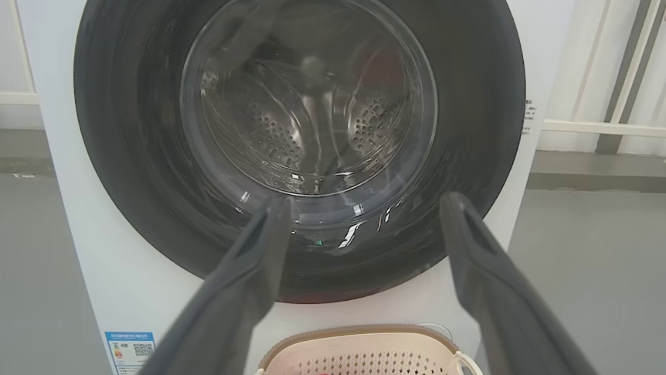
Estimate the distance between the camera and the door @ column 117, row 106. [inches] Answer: 16.4 inches
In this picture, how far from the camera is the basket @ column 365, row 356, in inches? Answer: 24.3 inches
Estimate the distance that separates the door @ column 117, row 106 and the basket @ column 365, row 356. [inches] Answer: 19.8 inches
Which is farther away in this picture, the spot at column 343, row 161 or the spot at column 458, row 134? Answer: The spot at column 343, row 161
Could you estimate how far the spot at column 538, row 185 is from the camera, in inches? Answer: 57.1 inches
